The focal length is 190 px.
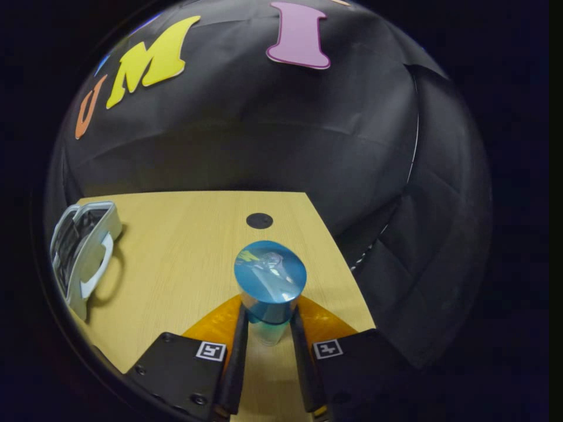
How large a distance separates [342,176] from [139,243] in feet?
2.00

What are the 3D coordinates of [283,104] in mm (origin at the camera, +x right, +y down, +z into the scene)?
(13, -341, 465)

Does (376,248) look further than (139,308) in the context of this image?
Yes

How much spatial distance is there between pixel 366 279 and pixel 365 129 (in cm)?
71.2

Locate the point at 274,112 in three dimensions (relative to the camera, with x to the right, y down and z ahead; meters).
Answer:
(-0.014, -0.316, 0.475)

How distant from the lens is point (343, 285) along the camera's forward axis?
259 millimetres

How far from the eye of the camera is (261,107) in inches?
18.21

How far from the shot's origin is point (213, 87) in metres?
0.40

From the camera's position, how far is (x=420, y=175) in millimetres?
528

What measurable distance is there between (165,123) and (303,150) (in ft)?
1.40

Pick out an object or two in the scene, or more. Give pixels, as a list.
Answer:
- teal-capped clear bottle [270,281]

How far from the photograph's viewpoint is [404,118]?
0.50 m

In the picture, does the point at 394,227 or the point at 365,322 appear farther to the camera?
the point at 394,227

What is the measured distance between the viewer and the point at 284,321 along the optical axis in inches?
3.60

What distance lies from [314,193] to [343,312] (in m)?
0.47

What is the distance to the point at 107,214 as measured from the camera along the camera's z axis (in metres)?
0.25

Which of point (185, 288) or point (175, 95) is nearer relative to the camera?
point (185, 288)

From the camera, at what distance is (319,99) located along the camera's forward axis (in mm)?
464
